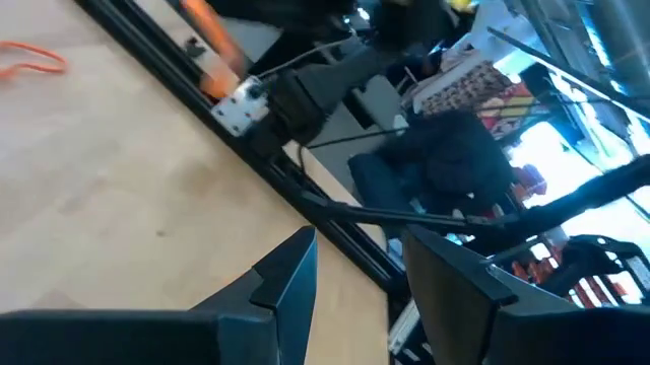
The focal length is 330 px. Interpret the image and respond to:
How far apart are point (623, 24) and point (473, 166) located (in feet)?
9.66

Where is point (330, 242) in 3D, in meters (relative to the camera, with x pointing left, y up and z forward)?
(-0.005, -0.097, 0.559)

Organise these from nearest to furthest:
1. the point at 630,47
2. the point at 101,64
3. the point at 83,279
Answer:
1. the point at 83,279
2. the point at 101,64
3. the point at 630,47

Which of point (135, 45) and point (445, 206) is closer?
point (135, 45)

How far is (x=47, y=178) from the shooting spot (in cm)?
27.2

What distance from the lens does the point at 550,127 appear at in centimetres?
356.1

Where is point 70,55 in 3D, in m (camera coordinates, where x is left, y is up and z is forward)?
(0.279, 0.142, 0.353)

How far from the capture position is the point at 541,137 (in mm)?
3585

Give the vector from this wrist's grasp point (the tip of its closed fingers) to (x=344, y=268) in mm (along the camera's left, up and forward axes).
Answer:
(-18, -119, 442)

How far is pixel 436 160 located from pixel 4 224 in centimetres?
174.9

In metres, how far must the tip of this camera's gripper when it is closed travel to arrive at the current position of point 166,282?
0.26

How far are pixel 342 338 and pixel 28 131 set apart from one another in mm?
418

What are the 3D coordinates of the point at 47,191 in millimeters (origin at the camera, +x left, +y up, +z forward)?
(231, -4, 268)

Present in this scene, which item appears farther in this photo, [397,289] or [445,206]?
[445,206]

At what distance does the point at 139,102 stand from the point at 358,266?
41.8cm

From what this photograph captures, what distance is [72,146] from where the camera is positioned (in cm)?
30.3

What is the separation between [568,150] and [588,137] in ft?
0.91

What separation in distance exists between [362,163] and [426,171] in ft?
1.17

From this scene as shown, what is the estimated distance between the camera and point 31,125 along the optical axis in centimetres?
28.5

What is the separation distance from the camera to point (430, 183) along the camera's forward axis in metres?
1.79

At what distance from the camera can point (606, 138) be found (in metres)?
3.48

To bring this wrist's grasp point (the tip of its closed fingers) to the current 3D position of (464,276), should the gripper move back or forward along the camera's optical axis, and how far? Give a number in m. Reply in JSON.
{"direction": "back", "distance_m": 0.041}

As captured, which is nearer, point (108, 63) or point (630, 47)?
point (108, 63)

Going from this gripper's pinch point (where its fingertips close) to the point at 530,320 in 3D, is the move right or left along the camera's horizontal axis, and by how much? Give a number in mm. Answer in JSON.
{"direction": "right", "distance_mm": 20}

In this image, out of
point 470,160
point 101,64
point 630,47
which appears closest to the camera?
point 101,64

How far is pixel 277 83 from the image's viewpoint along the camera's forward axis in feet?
1.44

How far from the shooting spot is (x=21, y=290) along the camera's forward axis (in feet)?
0.74
